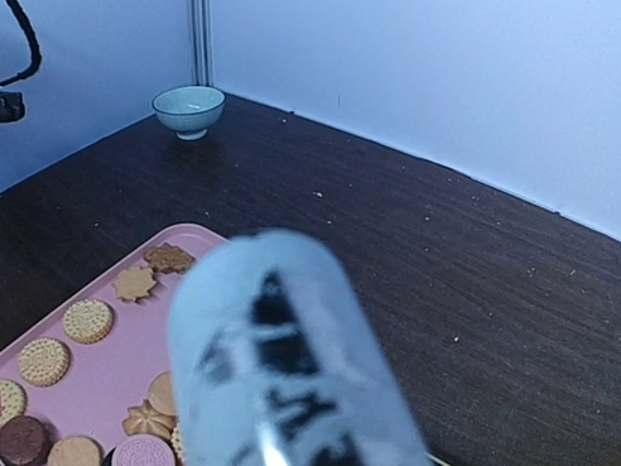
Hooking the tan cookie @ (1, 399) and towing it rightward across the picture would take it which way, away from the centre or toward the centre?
toward the centre

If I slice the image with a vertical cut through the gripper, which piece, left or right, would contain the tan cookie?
left

